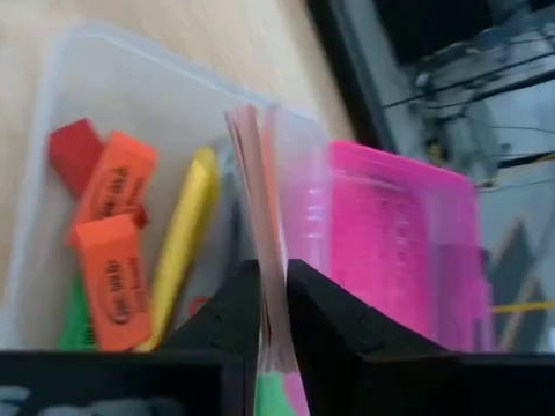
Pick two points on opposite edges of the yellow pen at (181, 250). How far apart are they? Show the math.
Real size ≈ 1.5 cm
Endpoints: (163, 245), (195, 255)
Size in the image = √((195 − 163)² + (255 − 245)²) = 34 px
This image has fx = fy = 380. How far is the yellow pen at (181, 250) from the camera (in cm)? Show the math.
Depth = focal length × real size ÷ size in the image = 380 × 1.5 ÷ 34 = 16.8 cm
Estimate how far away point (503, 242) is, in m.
2.739
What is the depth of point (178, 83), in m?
0.185
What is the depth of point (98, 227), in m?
0.127
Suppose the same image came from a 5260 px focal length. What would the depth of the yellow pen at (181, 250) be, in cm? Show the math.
Depth = focal length × real size ÷ size in the image = 5260 × 1.5 ÷ 34 = 232.1 cm
